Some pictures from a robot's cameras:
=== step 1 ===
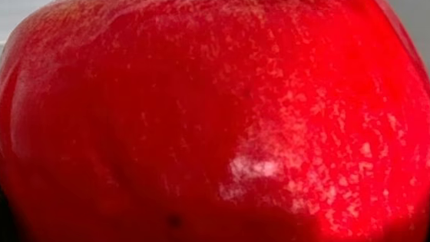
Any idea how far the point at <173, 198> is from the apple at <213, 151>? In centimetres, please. 0.8
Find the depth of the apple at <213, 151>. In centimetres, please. 6.4
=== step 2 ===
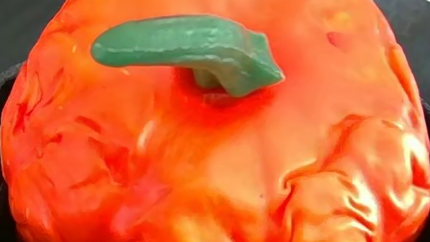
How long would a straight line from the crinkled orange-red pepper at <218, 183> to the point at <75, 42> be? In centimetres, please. 3.2
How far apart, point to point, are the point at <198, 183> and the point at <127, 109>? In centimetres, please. 1.5
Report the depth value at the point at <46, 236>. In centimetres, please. 6.8
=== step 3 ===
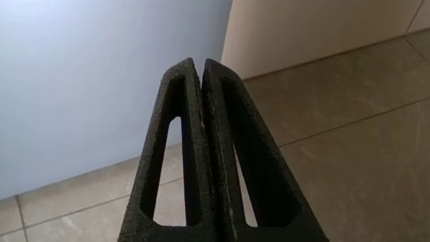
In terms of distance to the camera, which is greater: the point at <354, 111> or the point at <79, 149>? point at <354, 111>
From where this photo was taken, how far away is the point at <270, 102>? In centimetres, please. 132.4
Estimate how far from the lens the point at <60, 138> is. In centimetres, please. 98.2
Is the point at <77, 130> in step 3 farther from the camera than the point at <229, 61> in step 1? yep
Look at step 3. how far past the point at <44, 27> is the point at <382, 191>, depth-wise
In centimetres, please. 46.9
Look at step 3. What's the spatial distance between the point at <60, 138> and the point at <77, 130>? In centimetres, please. 3.9
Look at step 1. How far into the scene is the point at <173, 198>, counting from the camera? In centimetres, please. 6.3
